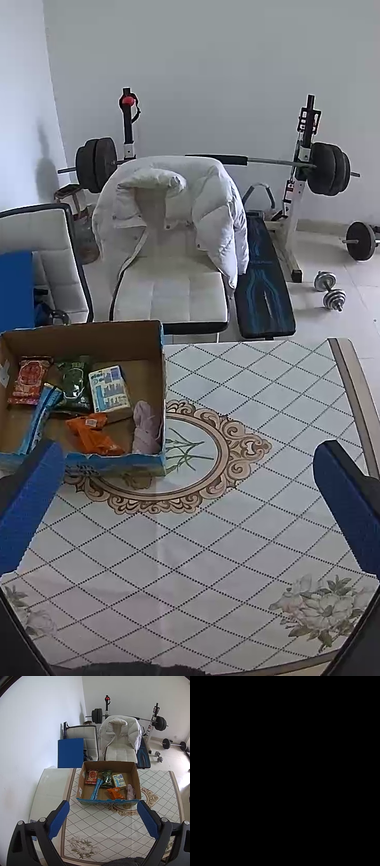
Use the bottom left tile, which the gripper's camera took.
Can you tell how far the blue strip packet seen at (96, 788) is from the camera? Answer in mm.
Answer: 528 mm
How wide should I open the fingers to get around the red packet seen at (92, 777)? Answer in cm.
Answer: 5.8 cm
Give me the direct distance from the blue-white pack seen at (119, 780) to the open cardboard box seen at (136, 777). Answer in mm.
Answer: 107 mm
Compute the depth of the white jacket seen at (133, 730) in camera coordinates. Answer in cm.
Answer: 103.2 cm
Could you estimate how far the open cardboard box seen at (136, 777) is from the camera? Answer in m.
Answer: 0.496 m
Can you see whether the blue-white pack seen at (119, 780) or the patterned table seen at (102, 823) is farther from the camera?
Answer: the blue-white pack
